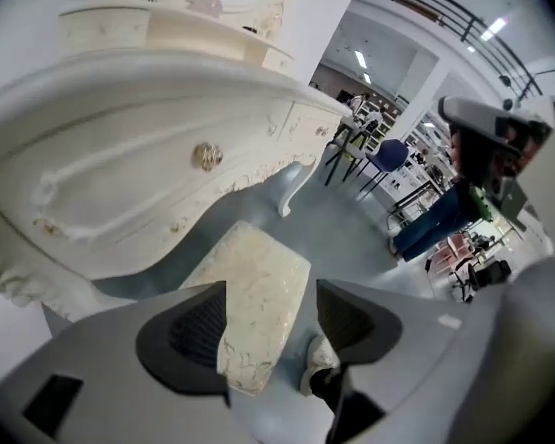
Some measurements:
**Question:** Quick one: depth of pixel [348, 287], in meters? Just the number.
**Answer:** 0.070

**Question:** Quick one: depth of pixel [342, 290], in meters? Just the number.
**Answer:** 0.068

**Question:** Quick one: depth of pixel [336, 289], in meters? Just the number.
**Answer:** 0.071

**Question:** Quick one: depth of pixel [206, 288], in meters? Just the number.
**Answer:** 0.075

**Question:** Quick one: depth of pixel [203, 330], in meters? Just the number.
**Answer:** 0.064

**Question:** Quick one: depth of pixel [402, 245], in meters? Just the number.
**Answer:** 1.609

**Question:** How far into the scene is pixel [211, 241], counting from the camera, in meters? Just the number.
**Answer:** 0.842

